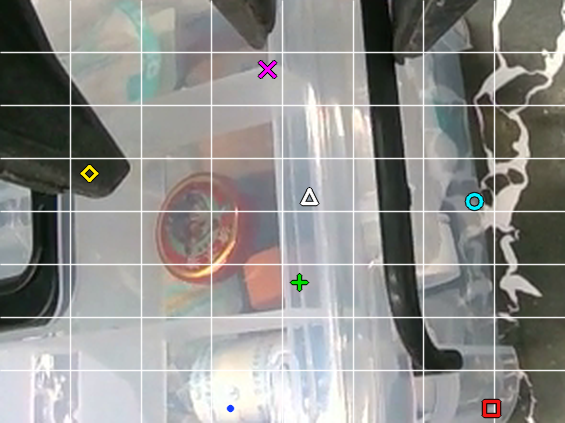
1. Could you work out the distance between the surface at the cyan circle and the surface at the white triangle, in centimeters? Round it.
12 cm
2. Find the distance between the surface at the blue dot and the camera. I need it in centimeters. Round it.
14 cm
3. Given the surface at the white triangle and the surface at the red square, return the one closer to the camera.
the surface at the white triangle
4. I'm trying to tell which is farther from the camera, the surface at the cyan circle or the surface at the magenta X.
the surface at the cyan circle
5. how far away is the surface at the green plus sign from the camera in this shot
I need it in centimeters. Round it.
14 cm
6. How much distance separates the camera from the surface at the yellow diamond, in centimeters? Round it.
15 cm
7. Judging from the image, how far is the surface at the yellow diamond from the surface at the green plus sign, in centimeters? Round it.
5 cm
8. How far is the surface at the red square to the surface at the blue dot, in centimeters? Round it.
11 cm
